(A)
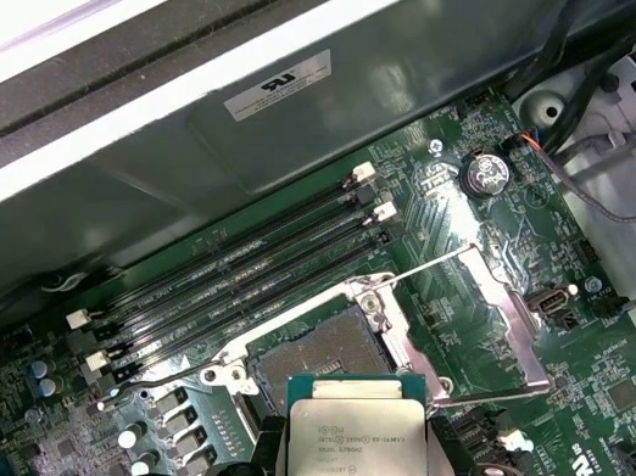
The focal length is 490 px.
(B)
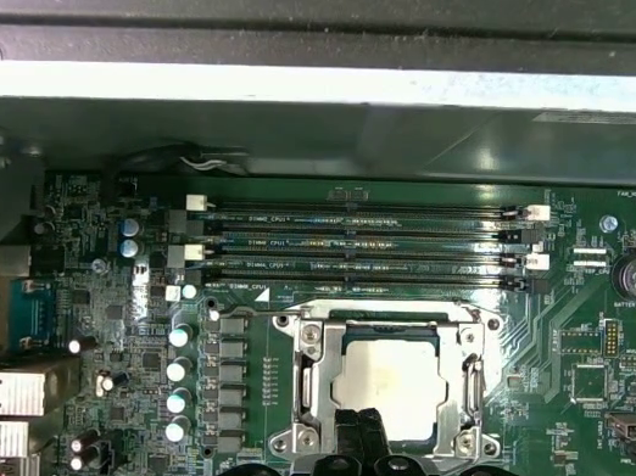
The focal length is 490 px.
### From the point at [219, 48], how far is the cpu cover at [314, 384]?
Roughly 167 mm in a straight line.

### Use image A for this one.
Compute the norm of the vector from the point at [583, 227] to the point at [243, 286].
The distance is about 174 mm.

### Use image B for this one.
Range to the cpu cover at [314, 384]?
Looks like 208 mm.

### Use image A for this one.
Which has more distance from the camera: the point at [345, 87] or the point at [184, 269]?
It's the point at [184, 269].

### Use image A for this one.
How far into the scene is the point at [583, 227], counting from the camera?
The depth is 245 mm.

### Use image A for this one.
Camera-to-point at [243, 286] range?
The depth is 227 mm.

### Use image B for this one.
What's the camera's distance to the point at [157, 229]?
It's about 215 mm away.

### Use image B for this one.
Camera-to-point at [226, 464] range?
214 mm, roughly.

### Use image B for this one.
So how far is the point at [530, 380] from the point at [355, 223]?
106 mm or so.

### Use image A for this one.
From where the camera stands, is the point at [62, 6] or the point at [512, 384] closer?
Going with the point at [512, 384].

